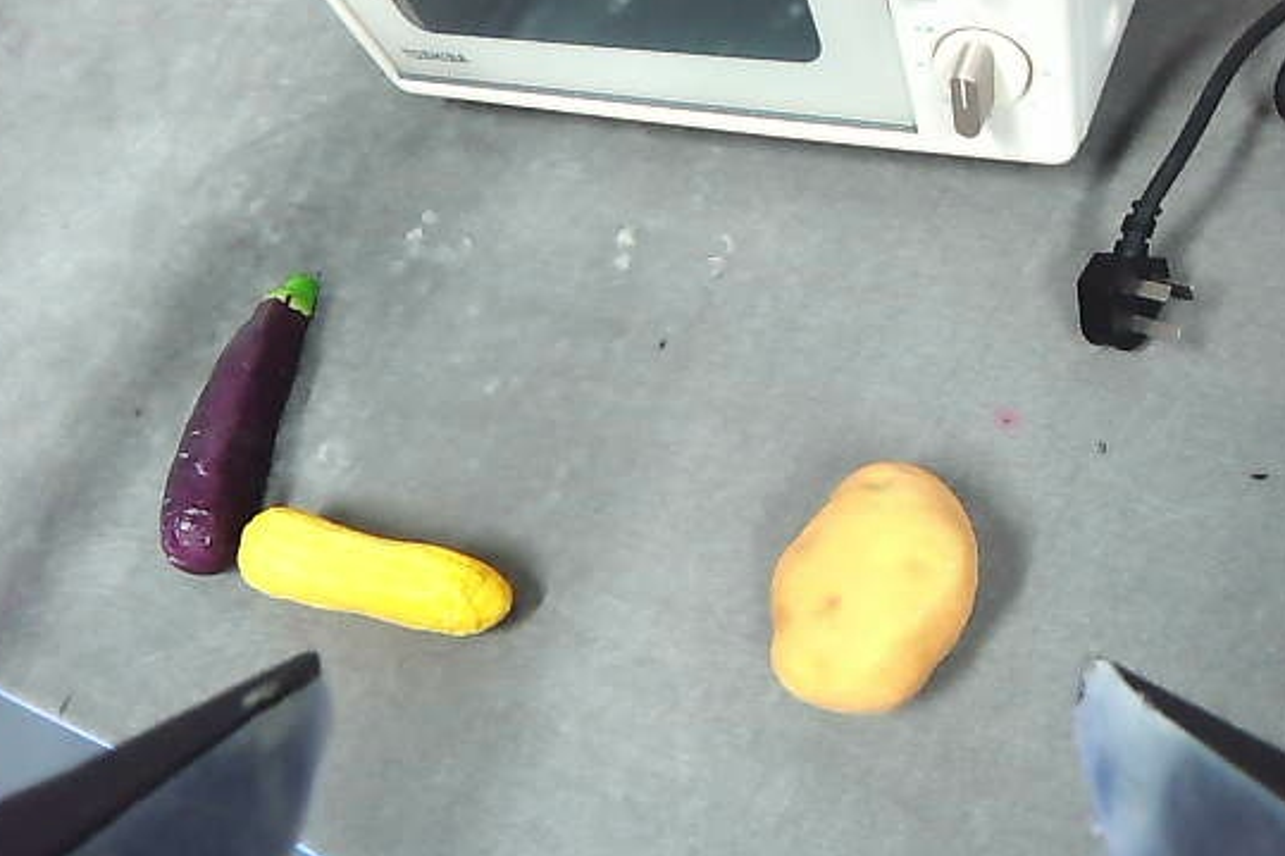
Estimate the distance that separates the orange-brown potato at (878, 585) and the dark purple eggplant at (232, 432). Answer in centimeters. 32.9
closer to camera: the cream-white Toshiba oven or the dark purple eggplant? cream-white Toshiba oven
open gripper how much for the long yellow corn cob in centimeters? 3.4
